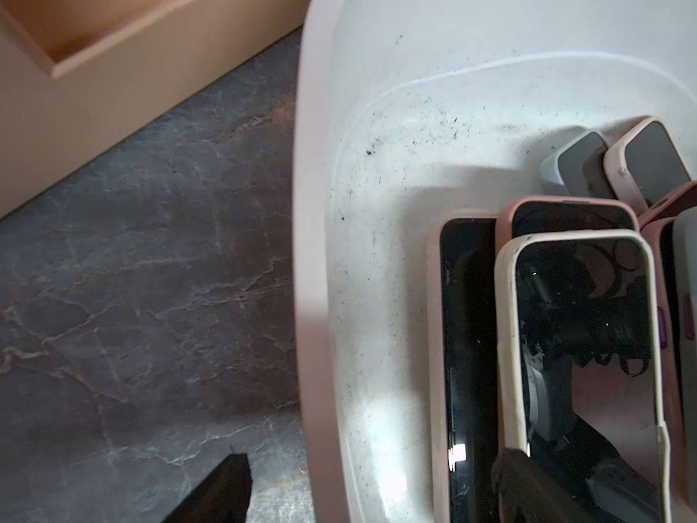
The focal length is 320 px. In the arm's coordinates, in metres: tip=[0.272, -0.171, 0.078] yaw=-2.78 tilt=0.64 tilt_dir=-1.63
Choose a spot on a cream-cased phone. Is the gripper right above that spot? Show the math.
Cream-cased phone: at (580, 372)
Where the gripper would land: (336, 409)
Offset right in the image ≈ 0.094 m
Offset up in the image ≈ 0.019 m
Image right, in the arm's axes = (cos(yaw), sin(yaw)) = (cos(-2.78), sin(-2.78)) = (-0.935, -0.354)
Image up, in the arm's axes = (-sin(yaw), cos(yaw)) = (0.354, -0.935)
Move = offset right × image right + offset up × image up = 0.094 × (-0.935, -0.354) + 0.019 × (0.354, -0.935) = (-0.081, -0.051) m
Target = tip + move = (0.272, -0.171) + (-0.081, -0.051) = (0.191, -0.222) m
Distance to move = √((-0.081)² + (-0.051)²) = 0.096 m
Lined up (within 0.02 m)? 0.096 ≥ 0.02, so no
